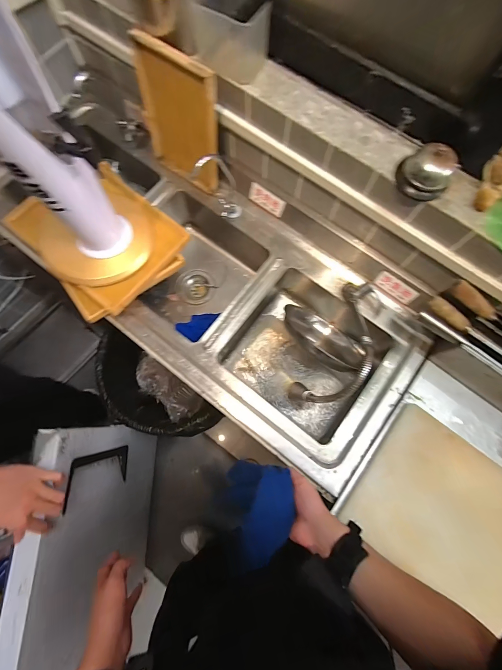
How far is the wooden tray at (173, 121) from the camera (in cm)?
66.1
